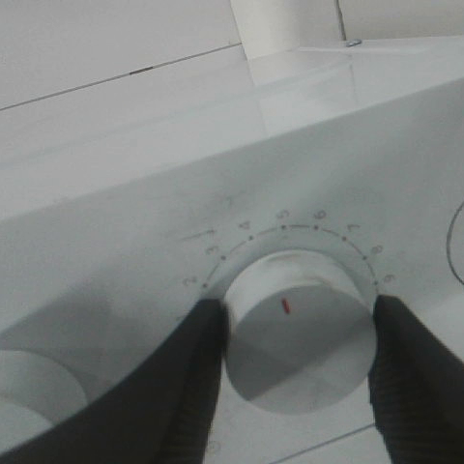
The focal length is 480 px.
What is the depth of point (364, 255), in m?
0.126
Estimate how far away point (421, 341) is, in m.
0.097
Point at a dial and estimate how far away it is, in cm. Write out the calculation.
Location: (298, 333)
Opposite edges: (298, 249), (301, 413)
Size in pixels = sqrt((301 - 298)^2 + (413 - 249)^2) = 164 px
Physical size ≈ 3.9 cm
Distance = focal length * physical size / size in pixels = 480 * 3.9 / 164 = 11.4 cm
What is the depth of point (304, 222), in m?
0.120
